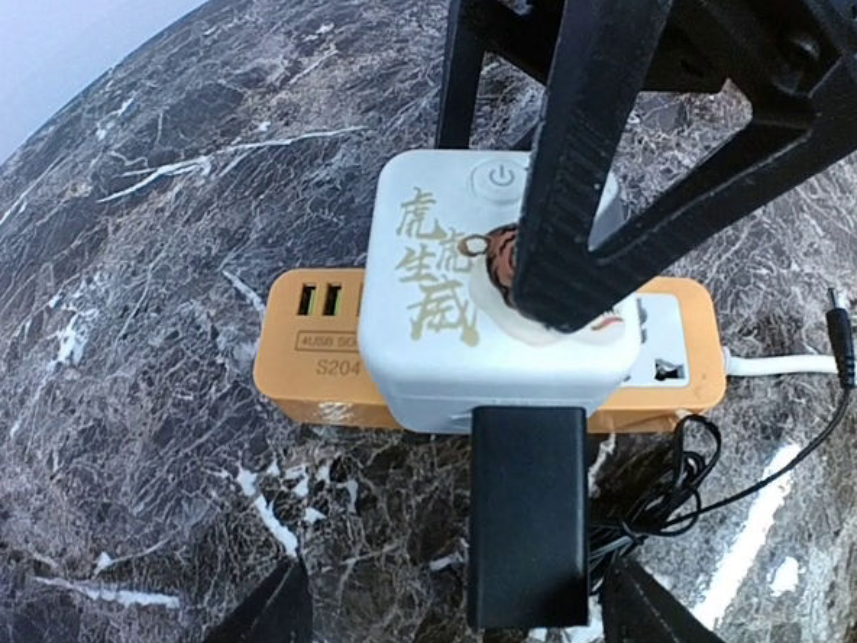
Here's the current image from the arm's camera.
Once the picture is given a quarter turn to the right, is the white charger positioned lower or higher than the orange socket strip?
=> Lower.
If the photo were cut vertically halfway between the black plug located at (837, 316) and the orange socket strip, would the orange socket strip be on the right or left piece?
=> Left.
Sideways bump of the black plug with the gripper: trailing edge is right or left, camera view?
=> Left.
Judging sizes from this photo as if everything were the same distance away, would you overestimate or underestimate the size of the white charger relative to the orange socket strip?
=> Overestimate.
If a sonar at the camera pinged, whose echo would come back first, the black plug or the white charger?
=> The white charger.
